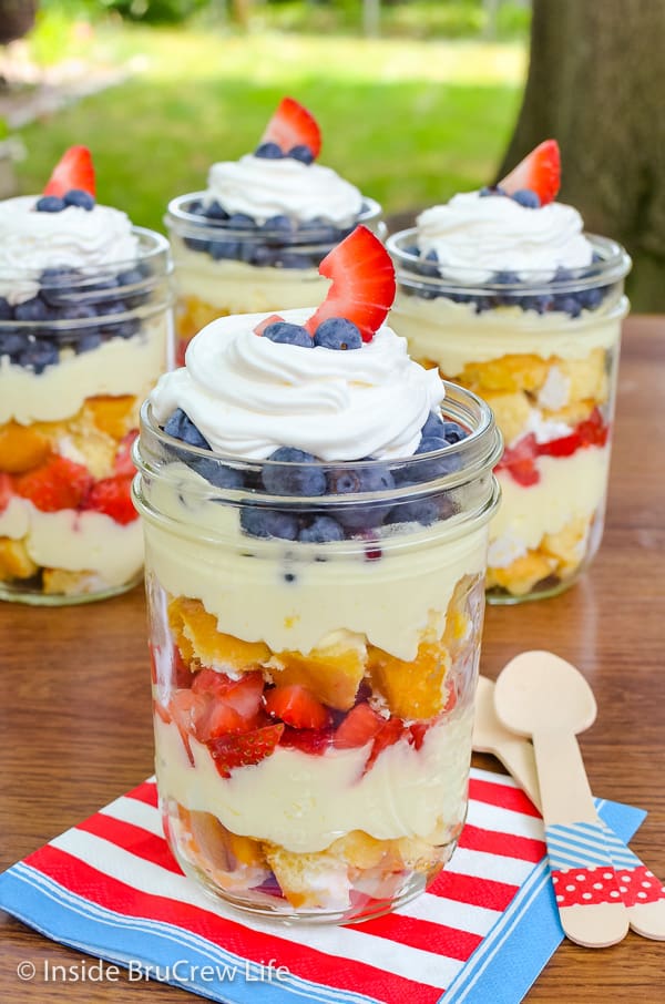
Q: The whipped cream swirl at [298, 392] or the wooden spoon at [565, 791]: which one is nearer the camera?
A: The whipped cream swirl.
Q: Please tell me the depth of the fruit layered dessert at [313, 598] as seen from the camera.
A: 466 mm.
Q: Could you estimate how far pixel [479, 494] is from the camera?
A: 490 mm.
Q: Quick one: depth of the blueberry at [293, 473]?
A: 460 mm.
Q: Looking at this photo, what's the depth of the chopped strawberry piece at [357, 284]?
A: 499 mm.
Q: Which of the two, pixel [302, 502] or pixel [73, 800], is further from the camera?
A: Pixel [73, 800].
